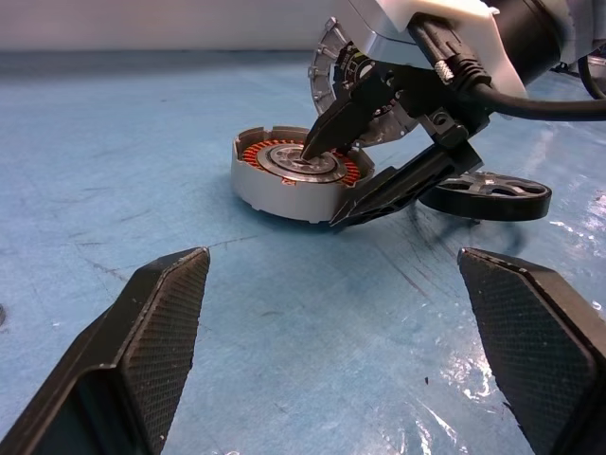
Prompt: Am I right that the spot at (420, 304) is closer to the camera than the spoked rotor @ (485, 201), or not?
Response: yep

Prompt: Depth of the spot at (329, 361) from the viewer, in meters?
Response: 0.156 meters.

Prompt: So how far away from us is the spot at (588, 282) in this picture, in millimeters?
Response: Looks like 225 millimeters.

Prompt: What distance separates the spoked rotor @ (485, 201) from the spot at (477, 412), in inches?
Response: I get 5.1 inches.

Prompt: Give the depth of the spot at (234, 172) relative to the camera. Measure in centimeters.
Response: The depth is 23.5 centimeters.

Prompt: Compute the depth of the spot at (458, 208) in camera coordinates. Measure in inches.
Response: Its depth is about 9.3 inches.

